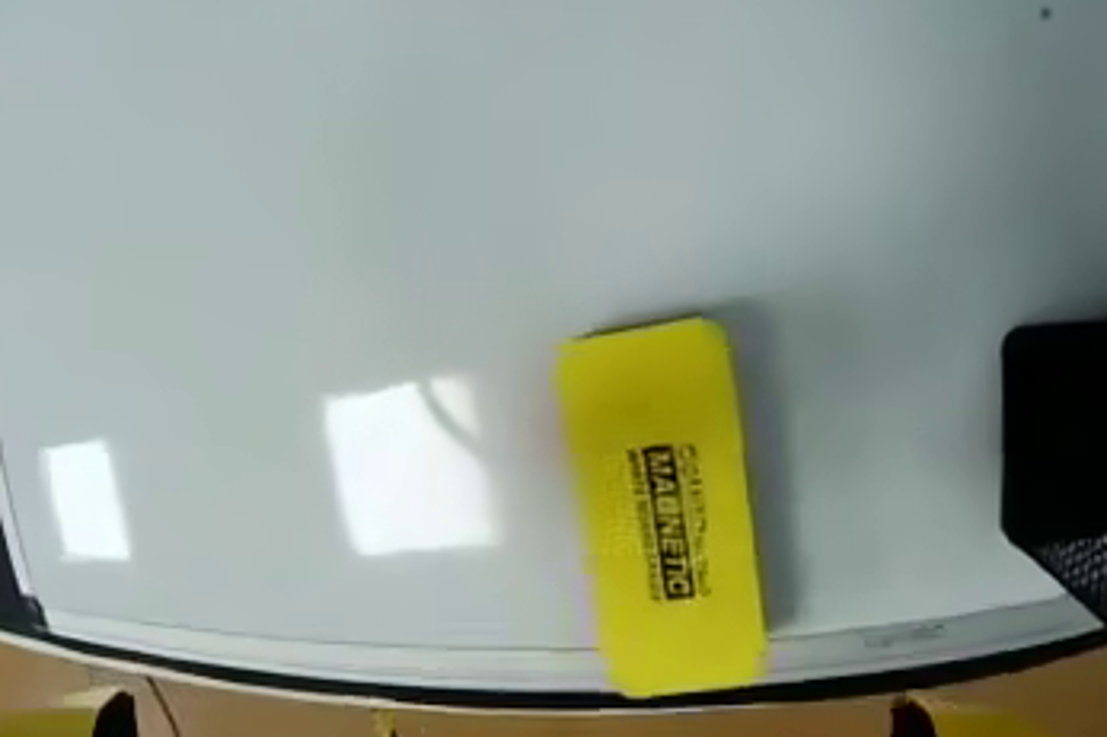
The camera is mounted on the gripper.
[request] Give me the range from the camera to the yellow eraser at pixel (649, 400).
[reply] 7.0 inches.
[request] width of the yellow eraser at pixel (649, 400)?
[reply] 1.8 inches.
